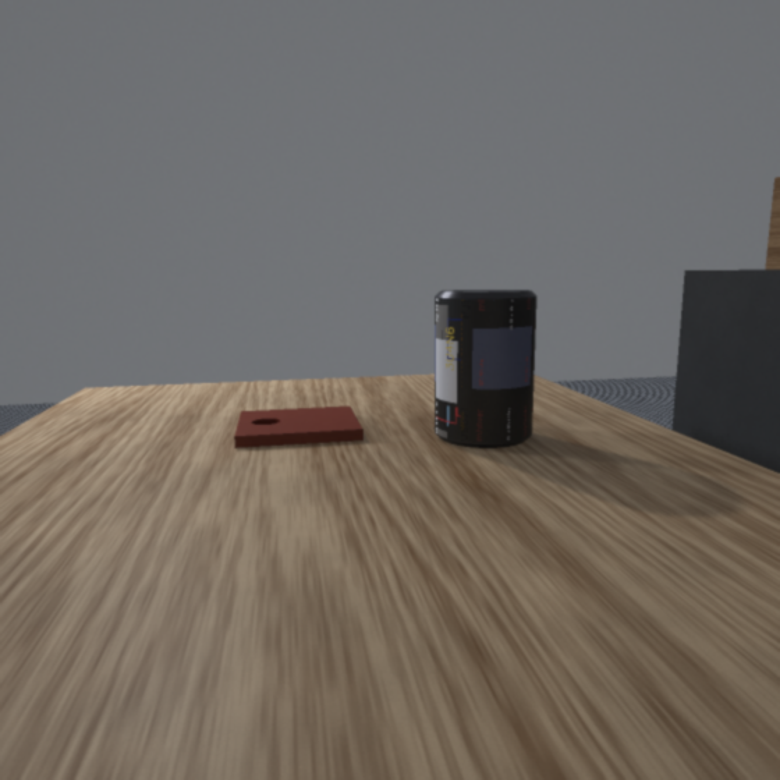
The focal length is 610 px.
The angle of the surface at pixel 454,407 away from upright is 0°.
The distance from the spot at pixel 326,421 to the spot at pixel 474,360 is 0.13 metres.
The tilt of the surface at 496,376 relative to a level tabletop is 90°.
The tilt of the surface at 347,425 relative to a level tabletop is 2°.
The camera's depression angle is 11°.
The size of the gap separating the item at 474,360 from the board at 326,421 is 0.05 metres.
